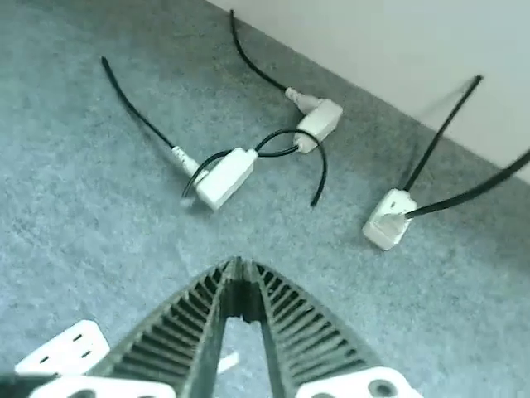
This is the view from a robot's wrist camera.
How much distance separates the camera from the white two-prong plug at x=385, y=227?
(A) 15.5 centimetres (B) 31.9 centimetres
B
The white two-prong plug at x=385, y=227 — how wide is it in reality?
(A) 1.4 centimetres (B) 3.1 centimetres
B
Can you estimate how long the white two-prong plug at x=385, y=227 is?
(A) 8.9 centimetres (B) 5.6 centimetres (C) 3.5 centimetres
B
